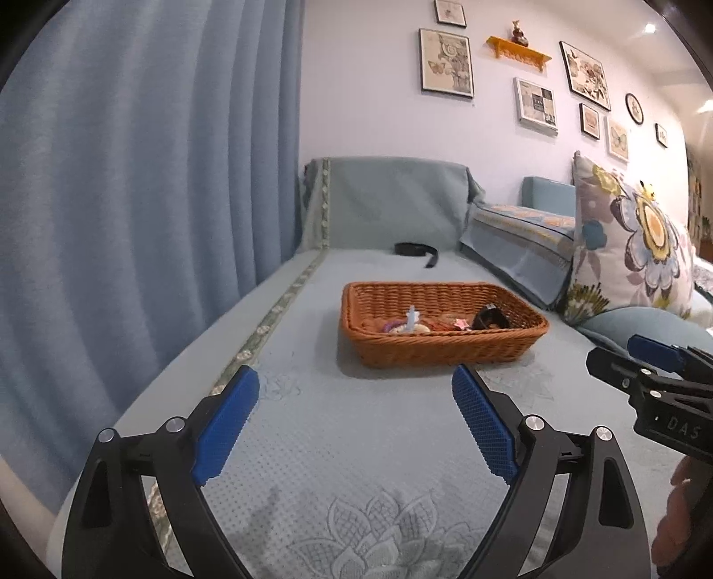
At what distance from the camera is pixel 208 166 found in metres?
0.538

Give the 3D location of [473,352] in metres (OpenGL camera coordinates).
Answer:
(0.149, -0.073, -0.322)

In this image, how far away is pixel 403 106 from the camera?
3.884 feet

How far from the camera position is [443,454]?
0.211 meters

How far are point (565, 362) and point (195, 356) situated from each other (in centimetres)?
58.6

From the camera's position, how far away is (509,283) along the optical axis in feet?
2.419

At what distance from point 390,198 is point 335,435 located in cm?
112.7

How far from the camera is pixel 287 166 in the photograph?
1.097m

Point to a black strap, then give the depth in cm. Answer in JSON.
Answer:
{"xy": [415, 250], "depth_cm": 109.7}

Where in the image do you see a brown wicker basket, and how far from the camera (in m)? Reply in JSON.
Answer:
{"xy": [441, 343], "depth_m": 0.294}

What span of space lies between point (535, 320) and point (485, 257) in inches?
26.45

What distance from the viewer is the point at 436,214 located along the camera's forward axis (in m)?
1.187

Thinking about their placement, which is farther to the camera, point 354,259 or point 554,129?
point 554,129

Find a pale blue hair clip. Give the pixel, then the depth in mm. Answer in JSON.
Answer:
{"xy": [412, 317], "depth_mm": 374}

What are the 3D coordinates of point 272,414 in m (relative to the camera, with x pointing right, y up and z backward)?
(-0.088, -0.128, -0.262)

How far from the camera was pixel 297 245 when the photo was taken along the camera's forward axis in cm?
124.6

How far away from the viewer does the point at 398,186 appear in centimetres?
118.6

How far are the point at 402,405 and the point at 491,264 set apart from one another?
31.25 inches

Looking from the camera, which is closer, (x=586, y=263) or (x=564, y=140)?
(x=586, y=263)

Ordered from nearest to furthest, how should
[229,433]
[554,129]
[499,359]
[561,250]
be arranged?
[229,433], [499,359], [561,250], [554,129]
